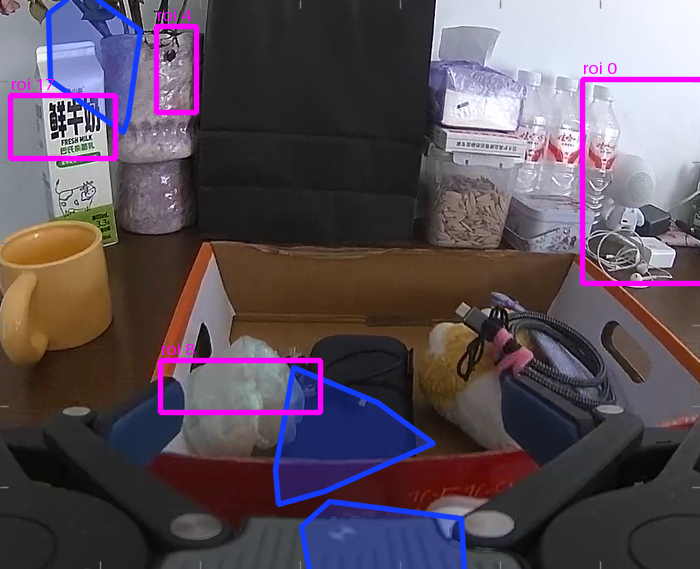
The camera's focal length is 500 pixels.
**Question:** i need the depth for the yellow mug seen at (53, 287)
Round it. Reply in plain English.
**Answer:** The range from the camera to the yellow mug seen at (53, 287) is 0.32 meters.

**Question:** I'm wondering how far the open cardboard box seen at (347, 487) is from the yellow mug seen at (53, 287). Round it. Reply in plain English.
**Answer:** Between the yellow mug seen at (53, 287) and the open cardboard box seen at (347, 487), the distance is 0.26 meters.

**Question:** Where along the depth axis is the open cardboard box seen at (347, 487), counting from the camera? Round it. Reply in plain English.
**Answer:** From the viewpoint of this photo, the open cardboard box seen at (347, 487) is 0.20 meters away.

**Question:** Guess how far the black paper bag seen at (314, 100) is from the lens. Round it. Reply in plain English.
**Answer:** From the viewpoint of this photo, the black paper bag seen at (314, 100) is 0.52 meters away.

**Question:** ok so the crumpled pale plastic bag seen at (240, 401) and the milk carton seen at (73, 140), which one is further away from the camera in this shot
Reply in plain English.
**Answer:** Of the two, the crumpled pale plastic bag seen at (240, 401) and the milk carton seen at (73, 140), the farther is the milk carton.

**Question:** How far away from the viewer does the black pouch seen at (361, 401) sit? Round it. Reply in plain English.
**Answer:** In this image, the depth of the black pouch seen at (361, 401) is roughly 0.27 meters.

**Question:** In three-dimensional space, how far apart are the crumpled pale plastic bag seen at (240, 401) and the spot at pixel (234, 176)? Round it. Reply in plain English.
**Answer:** Going straight from the crumpled pale plastic bag seen at (240, 401) to the spot at pixel (234, 176) covers 0.37 meters.

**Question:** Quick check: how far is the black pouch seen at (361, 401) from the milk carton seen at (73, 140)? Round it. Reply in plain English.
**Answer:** The black pouch seen at (361, 401) and the milk carton seen at (73, 140) sit about 0.40 meters from each other.

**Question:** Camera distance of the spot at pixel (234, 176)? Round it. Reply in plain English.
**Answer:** From the viewpoint of this photo, the spot at pixel (234, 176) is 0.54 meters away.

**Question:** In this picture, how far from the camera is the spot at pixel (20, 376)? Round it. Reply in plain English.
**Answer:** The z-distance from the camera to the spot at pixel (20, 376) is 0.31 meters.

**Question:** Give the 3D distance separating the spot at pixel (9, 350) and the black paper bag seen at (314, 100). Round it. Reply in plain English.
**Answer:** Between the spot at pixel (9, 350) and the black paper bag seen at (314, 100), the distance is 0.39 meters.

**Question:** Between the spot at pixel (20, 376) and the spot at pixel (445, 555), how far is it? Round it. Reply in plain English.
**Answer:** Between the spot at pixel (445, 555) and the spot at pixel (20, 376), the distance is 0.36 meters.

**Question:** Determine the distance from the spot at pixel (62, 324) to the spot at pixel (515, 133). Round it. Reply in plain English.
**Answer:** As the crow flies, the spot at pixel (62, 324) to the spot at pixel (515, 133) is 0.50 meters.

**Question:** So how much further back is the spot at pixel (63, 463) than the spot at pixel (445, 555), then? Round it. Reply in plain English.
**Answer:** The difference in camera distance, the spot at pixel (63, 463) minus the spot at pixel (445, 555), is 0.02 meters.

